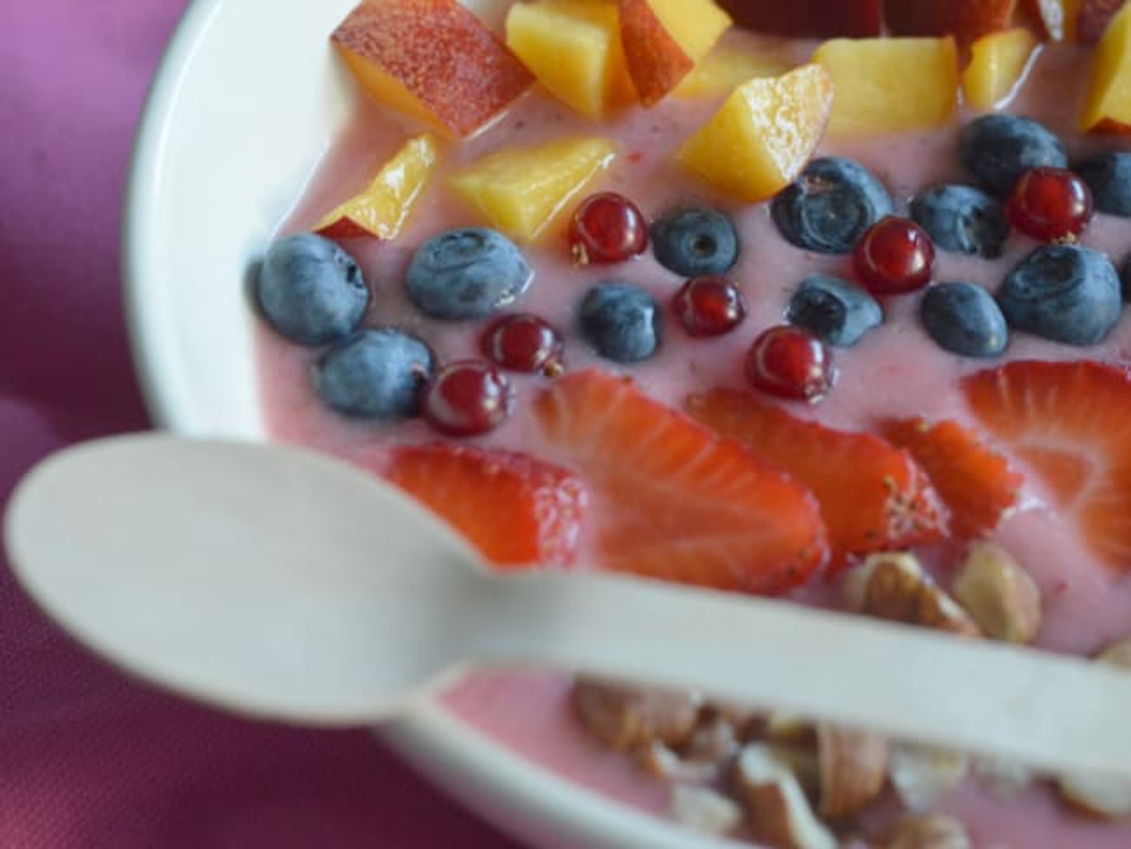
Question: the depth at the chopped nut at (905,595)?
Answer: ~24 centimetres

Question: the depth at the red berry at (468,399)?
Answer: ~26 centimetres

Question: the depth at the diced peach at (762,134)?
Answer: ~29 centimetres

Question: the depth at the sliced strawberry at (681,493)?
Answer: ~25 centimetres

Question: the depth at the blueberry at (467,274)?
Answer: ~27 centimetres

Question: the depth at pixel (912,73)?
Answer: ~30 centimetres

